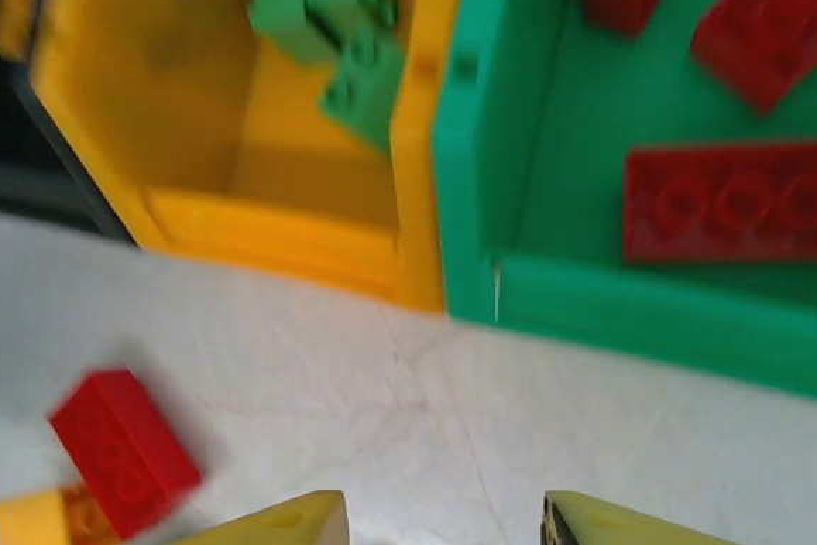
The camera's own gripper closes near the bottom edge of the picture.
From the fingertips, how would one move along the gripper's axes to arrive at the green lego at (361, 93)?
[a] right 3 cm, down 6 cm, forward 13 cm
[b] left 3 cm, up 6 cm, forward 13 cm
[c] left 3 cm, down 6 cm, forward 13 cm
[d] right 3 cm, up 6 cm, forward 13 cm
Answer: b
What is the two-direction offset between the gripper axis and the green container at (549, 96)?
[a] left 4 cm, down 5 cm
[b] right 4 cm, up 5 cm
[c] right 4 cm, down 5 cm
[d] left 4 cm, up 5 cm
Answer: b
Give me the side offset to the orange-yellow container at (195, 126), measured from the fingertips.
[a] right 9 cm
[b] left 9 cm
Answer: b
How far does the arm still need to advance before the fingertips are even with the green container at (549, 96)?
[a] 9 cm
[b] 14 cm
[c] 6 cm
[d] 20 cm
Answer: b
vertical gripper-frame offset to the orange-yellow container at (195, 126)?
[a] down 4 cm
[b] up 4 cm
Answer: b
